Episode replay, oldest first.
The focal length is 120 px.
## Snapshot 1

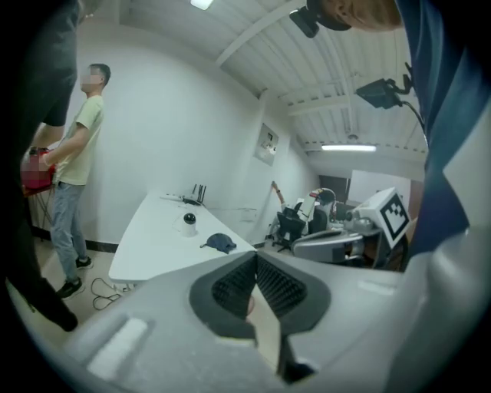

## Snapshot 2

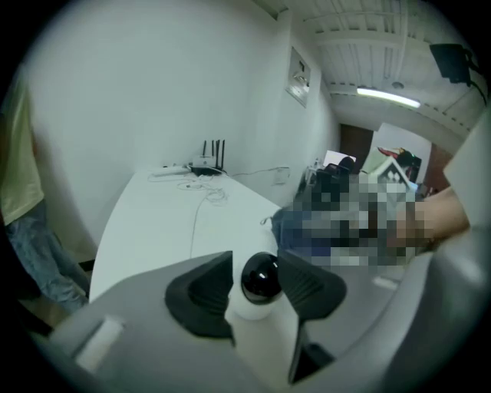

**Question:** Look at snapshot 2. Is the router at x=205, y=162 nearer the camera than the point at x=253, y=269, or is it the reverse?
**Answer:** the point at x=253, y=269

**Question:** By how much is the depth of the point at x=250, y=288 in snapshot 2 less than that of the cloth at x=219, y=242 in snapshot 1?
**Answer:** 0.37 m

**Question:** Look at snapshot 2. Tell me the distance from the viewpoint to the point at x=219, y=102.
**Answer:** ~0.77 m

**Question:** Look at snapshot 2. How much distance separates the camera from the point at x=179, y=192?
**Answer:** ~0.46 m

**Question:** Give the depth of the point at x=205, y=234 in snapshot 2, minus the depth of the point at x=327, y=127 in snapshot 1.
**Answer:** -1.82 m

